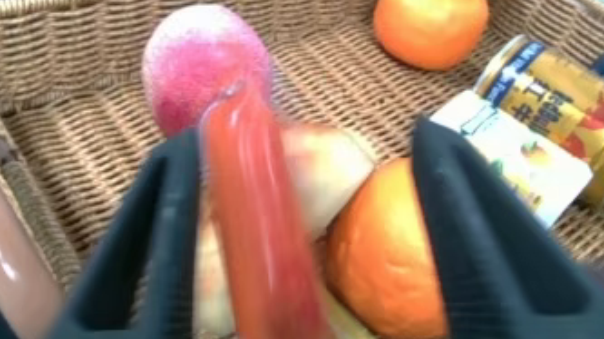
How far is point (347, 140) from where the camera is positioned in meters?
0.23

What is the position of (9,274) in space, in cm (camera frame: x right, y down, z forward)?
(-6.6, 2.4, 12.7)

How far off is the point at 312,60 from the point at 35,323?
28.4 cm

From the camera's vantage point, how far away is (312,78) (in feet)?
1.22

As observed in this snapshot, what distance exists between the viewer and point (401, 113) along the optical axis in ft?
1.22

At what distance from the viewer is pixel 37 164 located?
0.28 metres

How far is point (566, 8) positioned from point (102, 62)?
319 mm

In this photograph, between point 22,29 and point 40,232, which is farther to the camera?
point 22,29

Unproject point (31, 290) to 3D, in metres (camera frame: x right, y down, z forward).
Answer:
(-0.062, 0.028, 0.129)

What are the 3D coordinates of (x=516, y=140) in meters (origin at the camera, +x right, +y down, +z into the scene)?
(0.110, -0.015, 0.311)

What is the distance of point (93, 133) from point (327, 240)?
14.2 cm

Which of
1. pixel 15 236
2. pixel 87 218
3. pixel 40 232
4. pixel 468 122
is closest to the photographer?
pixel 15 236

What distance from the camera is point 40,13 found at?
0.28 metres

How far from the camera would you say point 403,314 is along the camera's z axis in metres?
0.23

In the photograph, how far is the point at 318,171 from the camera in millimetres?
220

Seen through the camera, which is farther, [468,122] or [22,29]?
[468,122]

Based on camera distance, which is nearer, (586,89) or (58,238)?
(58,238)

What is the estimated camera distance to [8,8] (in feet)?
0.89

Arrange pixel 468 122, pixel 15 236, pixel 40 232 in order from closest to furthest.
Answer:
pixel 15 236 < pixel 40 232 < pixel 468 122

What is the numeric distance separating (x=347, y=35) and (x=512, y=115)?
137 millimetres

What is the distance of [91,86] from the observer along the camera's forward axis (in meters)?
0.32

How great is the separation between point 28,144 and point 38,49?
5.0 cm

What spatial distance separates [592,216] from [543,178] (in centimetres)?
6.9
